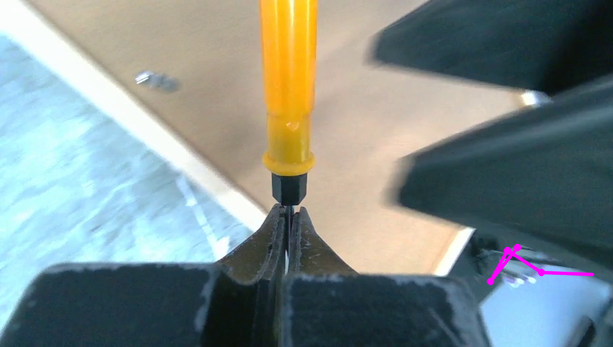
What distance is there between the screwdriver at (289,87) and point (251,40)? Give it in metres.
~0.143 meters

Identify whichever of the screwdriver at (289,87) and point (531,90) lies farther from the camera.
It would be point (531,90).

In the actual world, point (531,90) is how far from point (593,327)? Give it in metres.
It comes to 0.736 meters.

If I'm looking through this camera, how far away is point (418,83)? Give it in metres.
Looks like 0.299 meters.

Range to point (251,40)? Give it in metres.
Roughly 0.214 meters.

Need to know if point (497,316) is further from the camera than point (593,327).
no

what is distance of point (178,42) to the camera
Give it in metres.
Somewhere near 0.193 meters.

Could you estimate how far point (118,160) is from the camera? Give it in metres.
0.193 meters.

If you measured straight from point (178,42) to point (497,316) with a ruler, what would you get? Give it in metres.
I get 0.514 meters.

